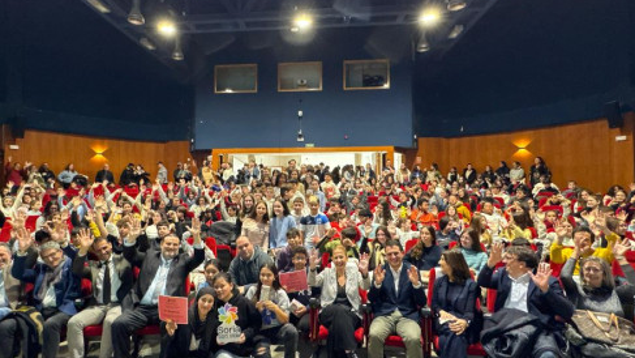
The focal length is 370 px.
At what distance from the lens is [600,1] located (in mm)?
10387

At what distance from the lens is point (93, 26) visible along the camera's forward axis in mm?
11700

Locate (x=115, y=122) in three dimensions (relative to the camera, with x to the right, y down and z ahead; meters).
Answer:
(-7.43, -2.08, 12.93)

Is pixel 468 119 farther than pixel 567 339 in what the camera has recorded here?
Yes

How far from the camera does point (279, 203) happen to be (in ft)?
16.2

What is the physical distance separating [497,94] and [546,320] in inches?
485

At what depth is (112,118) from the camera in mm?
12893

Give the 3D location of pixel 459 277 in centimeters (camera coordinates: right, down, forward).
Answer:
(118, 83, 321)

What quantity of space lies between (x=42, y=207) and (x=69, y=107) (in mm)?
6677

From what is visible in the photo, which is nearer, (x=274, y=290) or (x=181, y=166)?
(x=274, y=290)

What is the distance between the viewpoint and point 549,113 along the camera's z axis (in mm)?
12096

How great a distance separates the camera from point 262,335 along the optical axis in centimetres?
323

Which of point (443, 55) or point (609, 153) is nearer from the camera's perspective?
point (609, 153)

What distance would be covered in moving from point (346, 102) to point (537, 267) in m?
11.5

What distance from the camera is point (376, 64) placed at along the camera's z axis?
1402 centimetres

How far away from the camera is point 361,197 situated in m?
8.34

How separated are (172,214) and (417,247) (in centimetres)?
352

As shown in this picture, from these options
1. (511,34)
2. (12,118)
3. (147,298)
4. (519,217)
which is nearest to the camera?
(147,298)

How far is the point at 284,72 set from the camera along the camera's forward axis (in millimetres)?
14163

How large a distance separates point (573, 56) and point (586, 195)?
6.37 m

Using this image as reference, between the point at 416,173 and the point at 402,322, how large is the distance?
975 cm

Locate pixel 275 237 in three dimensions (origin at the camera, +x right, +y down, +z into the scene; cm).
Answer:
(-58, 79, 497)

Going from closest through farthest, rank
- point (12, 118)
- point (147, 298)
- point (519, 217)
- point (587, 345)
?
point (587, 345) → point (147, 298) → point (519, 217) → point (12, 118)
